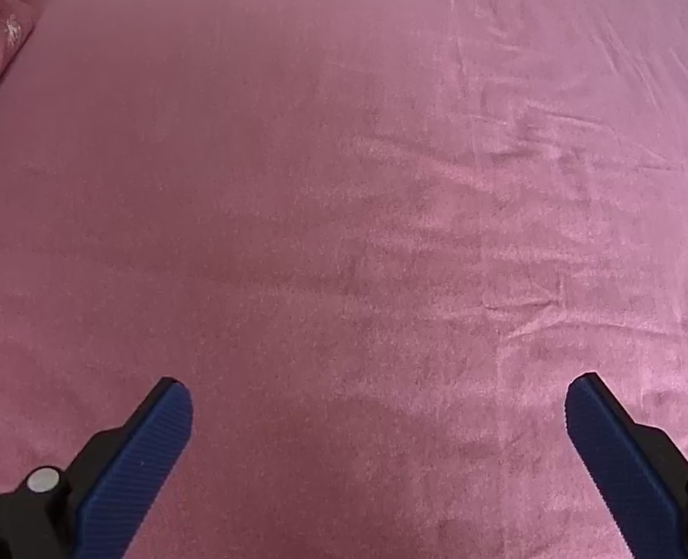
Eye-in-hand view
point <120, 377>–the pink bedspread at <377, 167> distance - 0.339 m.
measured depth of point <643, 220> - 0.510 m.
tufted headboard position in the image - Not visible.
